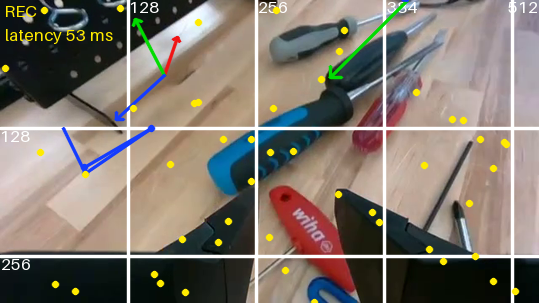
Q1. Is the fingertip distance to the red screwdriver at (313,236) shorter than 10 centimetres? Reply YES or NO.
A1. YES.

